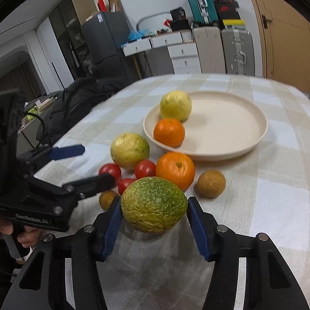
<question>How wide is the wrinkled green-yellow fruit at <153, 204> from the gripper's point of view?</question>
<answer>4.5 centimetres.</answer>
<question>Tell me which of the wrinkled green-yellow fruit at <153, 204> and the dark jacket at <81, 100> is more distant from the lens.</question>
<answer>The dark jacket.</answer>
